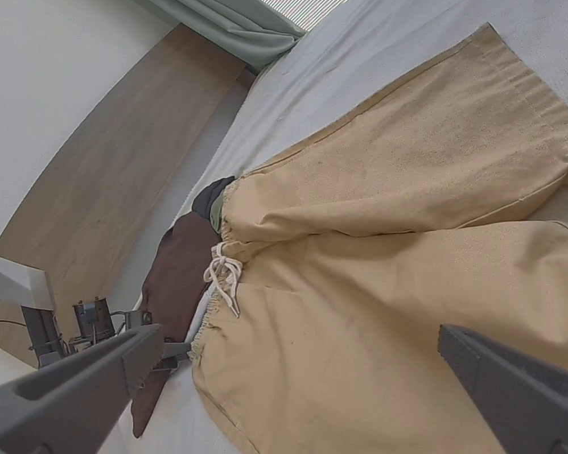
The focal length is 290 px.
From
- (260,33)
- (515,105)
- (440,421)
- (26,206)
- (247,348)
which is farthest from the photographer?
(260,33)

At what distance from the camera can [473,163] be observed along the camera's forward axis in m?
0.17

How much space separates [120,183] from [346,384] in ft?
3.30

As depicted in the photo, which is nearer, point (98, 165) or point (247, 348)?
point (247, 348)

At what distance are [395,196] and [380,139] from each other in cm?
10.4

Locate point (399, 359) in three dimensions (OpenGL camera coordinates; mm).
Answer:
(73, -87, -177)

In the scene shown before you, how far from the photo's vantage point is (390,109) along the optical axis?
29.2cm

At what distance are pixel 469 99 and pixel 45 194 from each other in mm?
1123

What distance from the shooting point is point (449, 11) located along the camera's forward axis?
0.31 m

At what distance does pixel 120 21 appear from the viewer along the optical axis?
1.03 m

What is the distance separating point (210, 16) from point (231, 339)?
1.25 m

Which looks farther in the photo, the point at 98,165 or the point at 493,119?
the point at 98,165

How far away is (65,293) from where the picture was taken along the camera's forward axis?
2.627ft

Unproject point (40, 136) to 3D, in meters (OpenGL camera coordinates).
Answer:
(-0.869, 0.285, -0.835)

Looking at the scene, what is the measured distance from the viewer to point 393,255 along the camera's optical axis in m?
0.20

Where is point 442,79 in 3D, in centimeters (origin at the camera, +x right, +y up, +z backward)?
(16.5, 14.9, -25.6)

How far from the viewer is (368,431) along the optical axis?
0.548ft

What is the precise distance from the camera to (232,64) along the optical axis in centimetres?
126.7

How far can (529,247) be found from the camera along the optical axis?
11.9cm

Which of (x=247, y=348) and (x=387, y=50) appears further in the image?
(x=387, y=50)

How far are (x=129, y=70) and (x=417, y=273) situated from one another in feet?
4.33

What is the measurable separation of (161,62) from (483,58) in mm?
1259

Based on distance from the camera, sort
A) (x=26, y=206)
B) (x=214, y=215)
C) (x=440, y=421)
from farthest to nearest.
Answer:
(x=26, y=206) → (x=214, y=215) → (x=440, y=421)
